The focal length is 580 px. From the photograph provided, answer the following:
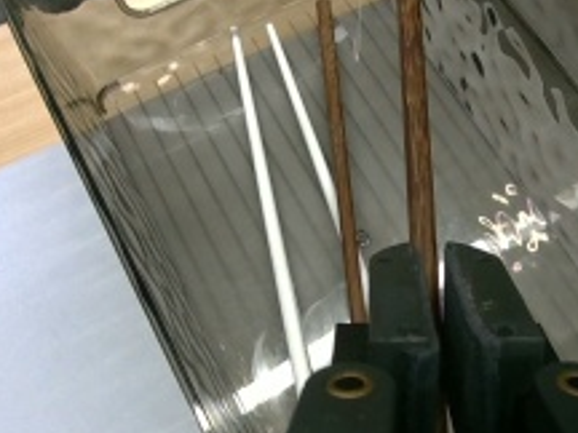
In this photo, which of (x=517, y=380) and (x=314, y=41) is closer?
(x=517, y=380)

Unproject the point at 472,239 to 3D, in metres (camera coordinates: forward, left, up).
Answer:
(0.240, -0.079, -0.010)

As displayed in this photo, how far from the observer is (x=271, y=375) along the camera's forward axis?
0.23m

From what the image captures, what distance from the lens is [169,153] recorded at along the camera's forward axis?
0.898 feet

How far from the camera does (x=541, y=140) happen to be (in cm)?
21.4

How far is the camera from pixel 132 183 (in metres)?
0.27

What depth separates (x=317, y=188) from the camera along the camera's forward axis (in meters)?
0.26

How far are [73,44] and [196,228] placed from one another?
0.312ft

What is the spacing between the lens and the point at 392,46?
283 mm

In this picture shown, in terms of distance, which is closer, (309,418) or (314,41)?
(309,418)

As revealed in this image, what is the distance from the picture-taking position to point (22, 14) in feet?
0.77

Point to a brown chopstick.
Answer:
(413, 105)

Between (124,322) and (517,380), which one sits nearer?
(517,380)

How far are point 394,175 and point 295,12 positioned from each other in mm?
101

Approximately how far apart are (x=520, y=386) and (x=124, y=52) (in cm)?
25.7

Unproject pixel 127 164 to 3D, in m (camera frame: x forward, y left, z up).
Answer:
(0.274, 0.070, 0.023)

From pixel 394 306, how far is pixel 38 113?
27.4 cm

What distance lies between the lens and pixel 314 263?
24.5 cm
